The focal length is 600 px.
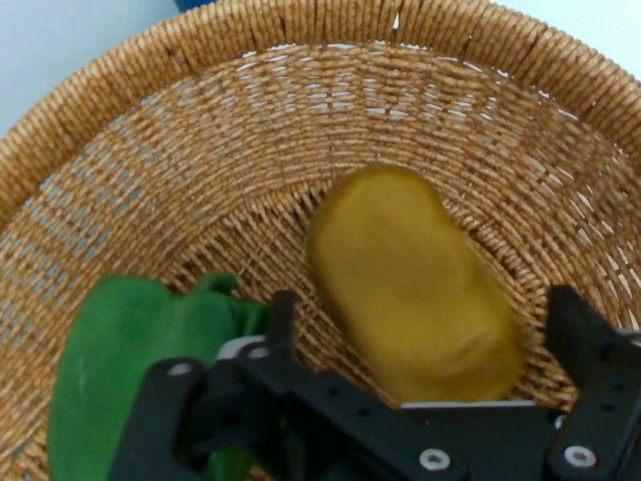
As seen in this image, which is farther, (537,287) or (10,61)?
(10,61)

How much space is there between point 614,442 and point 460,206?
0.155 metres

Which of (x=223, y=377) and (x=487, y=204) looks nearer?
(x=223, y=377)

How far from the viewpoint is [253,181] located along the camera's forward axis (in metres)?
0.257

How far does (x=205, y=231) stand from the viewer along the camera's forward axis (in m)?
0.256

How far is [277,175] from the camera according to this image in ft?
0.846

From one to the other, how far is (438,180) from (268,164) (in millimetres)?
71

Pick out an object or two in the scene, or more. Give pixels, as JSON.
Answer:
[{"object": "basket", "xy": [120, 131]}, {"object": "potato", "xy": [412, 290]}, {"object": "pepper", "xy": [131, 372]}]

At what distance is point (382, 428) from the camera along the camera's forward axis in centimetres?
10.4

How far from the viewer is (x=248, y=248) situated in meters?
0.253

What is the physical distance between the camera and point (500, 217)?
0.789 feet

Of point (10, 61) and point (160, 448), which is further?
point (10, 61)

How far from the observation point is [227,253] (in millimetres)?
253

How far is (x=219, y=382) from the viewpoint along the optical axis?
0.136 meters

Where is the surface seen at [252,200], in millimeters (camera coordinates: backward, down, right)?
(-258, -17, -29)

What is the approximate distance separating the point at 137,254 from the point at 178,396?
13.6 cm

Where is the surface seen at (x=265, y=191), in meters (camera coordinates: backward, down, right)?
(-0.258, -0.020, -0.024)
